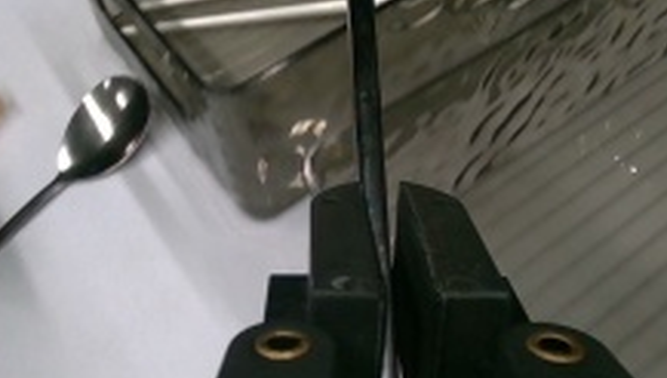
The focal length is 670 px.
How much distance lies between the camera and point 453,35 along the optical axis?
0.26m

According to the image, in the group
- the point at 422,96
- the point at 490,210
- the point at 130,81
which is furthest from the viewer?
the point at 130,81

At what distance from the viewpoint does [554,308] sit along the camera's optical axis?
23.4 centimetres

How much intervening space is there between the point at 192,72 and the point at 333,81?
0.05 m

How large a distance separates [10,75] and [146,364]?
0.17 meters

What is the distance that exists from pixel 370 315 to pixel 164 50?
0.553ft

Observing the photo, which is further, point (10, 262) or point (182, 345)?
point (10, 262)

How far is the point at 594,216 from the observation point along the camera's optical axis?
0.834 feet

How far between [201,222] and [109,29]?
0.10 meters

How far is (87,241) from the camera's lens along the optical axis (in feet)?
0.86

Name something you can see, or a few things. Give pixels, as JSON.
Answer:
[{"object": "chopstick", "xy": [364, 78]}]

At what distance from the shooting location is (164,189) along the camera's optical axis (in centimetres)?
27.7

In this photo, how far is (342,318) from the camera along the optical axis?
0.243 feet

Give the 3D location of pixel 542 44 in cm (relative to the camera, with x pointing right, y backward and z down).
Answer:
(6.9, -22.2, -4.8)

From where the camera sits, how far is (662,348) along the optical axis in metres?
0.22

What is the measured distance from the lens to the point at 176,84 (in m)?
0.24

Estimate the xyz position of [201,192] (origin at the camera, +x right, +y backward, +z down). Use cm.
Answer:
(-5.5, -27.4, 0.1)

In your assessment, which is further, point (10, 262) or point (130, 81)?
point (130, 81)
